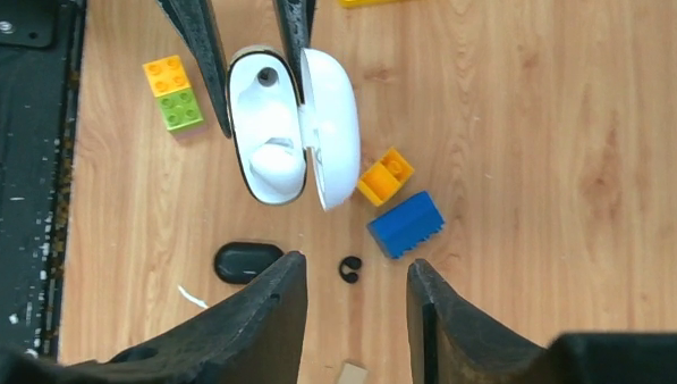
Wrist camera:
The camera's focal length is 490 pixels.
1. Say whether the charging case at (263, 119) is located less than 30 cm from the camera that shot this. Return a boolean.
true
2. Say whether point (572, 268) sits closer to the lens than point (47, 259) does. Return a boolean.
false
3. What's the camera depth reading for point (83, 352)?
roughly 44.5 cm
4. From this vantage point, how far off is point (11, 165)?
roughly 45.5 cm
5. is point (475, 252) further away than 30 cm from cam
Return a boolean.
true
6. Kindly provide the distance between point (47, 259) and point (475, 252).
roughly 41.1 cm
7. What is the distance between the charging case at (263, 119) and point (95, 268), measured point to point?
roughly 36.5 cm
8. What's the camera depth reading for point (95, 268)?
roughly 45.5 cm
